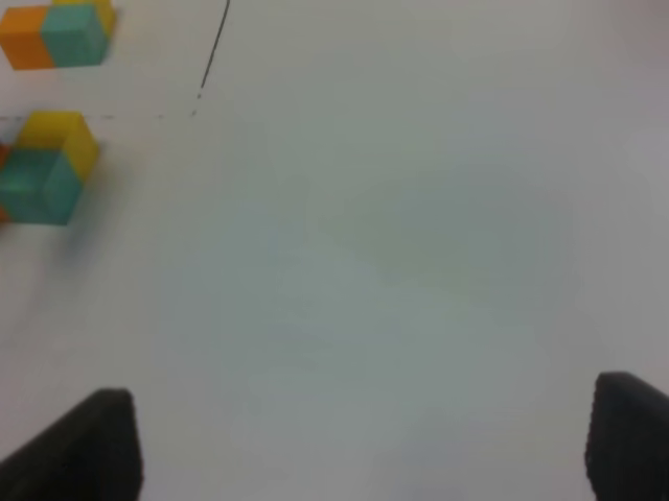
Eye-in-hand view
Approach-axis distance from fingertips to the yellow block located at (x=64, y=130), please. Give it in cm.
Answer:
34.3 centimeters
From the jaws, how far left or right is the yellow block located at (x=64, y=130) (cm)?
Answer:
19.0 centimeters left
